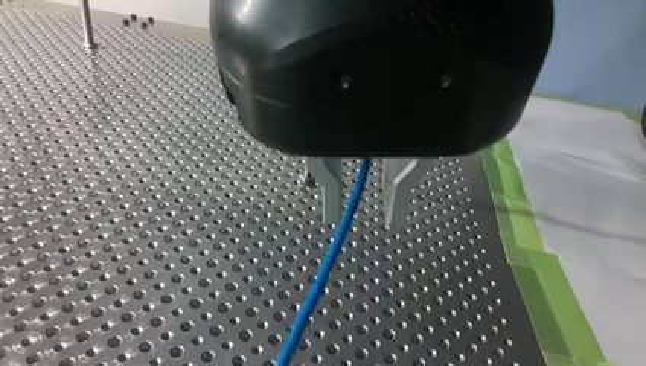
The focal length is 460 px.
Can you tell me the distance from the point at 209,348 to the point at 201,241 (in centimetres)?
10.2

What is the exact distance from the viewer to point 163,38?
2.392ft

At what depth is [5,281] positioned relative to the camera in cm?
32.1

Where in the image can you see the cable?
(335, 252)

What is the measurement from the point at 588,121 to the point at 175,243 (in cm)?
66.7

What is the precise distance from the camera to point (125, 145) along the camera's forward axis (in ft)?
1.564

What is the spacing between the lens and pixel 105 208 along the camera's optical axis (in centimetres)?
39.5

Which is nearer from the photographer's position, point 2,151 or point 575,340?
point 575,340

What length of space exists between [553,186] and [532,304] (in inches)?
8.78

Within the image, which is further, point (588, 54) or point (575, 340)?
point (588, 54)

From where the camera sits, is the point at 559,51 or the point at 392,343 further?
the point at 559,51

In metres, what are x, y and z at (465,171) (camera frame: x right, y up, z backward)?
(0.159, 0.030, -0.538)

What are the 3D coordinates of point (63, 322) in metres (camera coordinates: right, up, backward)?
(-0.172, -0.081, -0.302)

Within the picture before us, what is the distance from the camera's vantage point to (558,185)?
55.9cm

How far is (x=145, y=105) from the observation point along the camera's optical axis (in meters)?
0.547

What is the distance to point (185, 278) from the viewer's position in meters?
0.346

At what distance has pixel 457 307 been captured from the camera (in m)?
0.365

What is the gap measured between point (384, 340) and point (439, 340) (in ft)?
0.135
